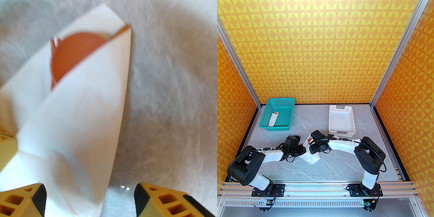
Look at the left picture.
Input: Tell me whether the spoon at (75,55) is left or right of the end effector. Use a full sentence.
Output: In the photo, the spoon at (75,55) is found to the left of the gripper.
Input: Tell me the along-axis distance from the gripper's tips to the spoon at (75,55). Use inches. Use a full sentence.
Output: Moving straight along its axis, the tool tip reaches the level of the spoon at (75,55) after 2 inches.
